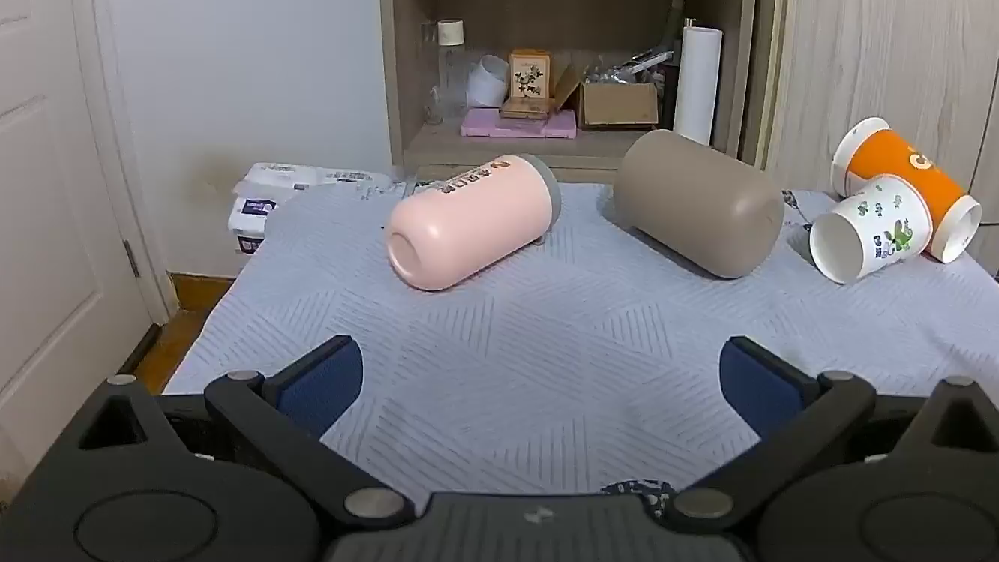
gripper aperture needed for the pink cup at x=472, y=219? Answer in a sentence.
I'd say 5.8 cm.

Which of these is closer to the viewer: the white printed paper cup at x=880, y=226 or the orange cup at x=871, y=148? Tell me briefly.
the white printed paper cup

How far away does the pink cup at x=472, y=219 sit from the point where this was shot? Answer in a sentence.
That's 33.3 cm.

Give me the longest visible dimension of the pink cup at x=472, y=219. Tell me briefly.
Roughly 12.0 cm at its longest.

